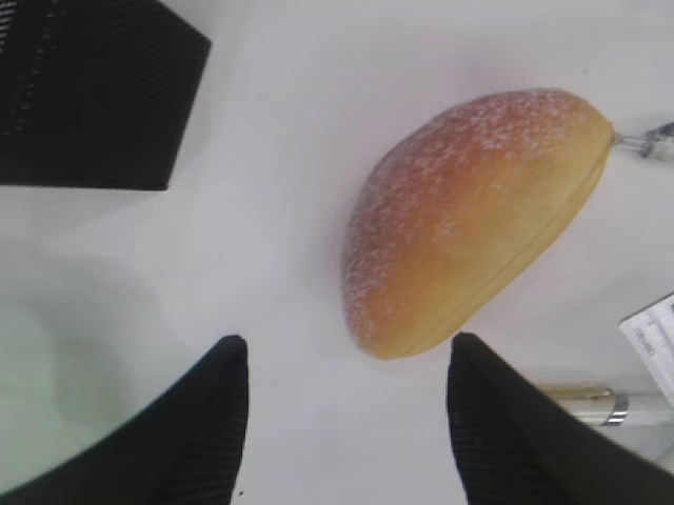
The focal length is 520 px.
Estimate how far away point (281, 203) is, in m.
0.24
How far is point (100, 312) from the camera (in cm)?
26.3
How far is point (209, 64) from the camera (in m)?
0.25
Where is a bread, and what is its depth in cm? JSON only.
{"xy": [474, 195], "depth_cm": 17.4}
